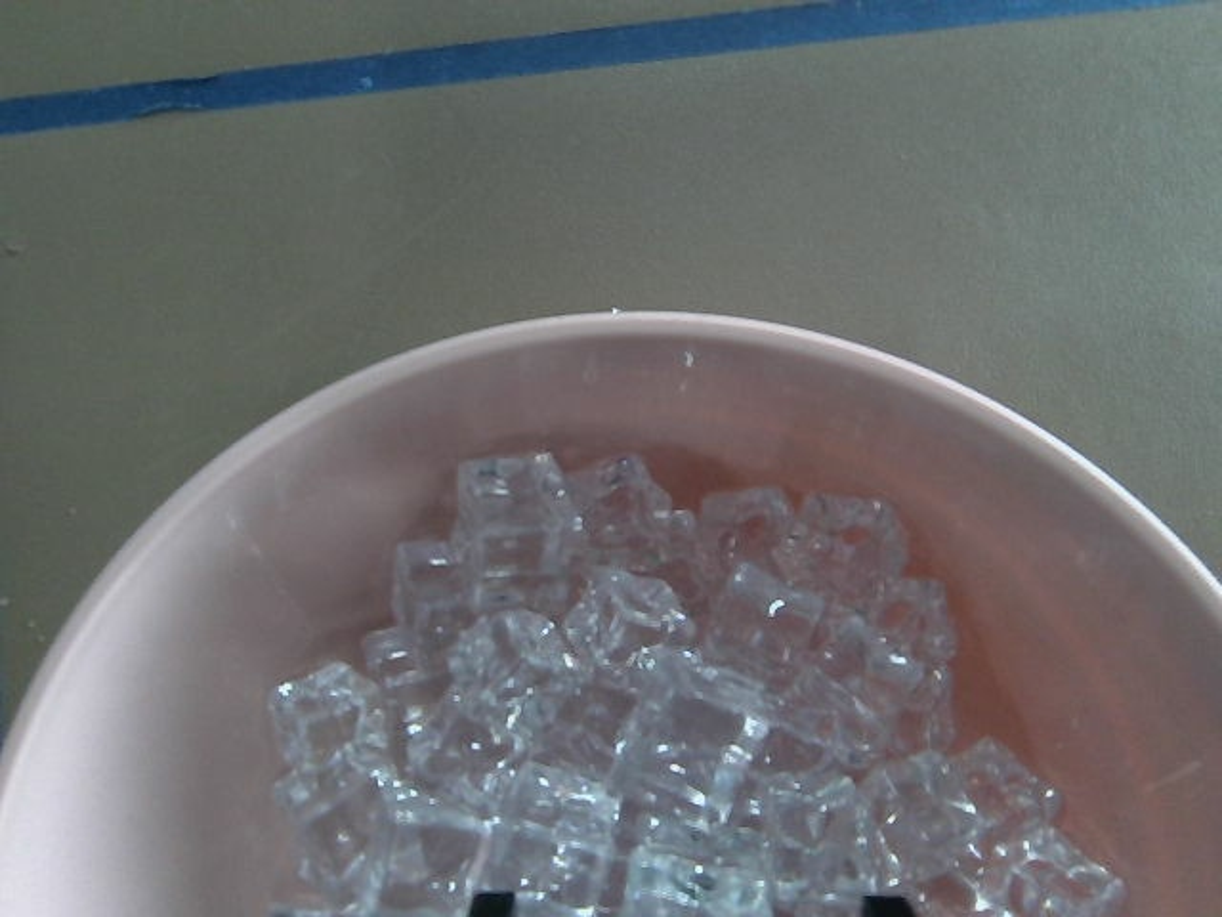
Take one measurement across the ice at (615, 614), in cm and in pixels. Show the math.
Real size ≈ 2.4 cm
Edge pixels: (564, 630), (676, 597)
Size in the image = √((676 − 564)² + (630 − 597)²) = 117 px
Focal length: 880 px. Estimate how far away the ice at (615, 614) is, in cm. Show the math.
Depth = focal length × real size ÷ size in the image = 880 × 2.4 ÷ 117 = 18.1 cm
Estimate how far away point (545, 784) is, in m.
0.178
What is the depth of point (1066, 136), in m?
0.220
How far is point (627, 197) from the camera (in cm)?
22.8
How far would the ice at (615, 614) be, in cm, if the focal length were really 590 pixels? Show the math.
Depth = focal length × real size ÷ size in the image = 590 × 2.4 ÷ 117 = 12.1 cm
